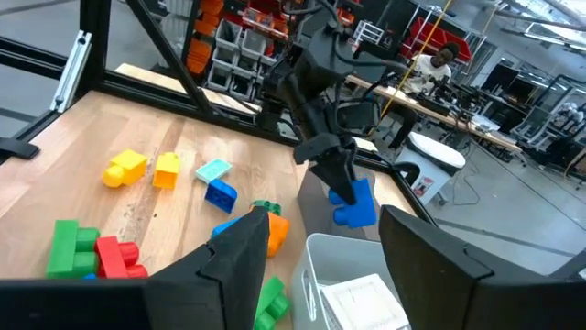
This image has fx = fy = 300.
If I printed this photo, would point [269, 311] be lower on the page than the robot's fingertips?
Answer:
yes
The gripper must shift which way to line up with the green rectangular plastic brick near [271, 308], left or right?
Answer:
left
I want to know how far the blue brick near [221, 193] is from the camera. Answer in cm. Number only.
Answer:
44.2
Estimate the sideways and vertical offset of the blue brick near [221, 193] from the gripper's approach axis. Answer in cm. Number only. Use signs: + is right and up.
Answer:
-12.1, -13.7
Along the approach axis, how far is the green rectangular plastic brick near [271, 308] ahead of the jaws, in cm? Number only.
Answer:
15.2
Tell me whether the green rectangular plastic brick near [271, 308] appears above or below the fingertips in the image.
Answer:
below
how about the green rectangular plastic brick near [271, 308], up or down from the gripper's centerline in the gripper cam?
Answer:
down
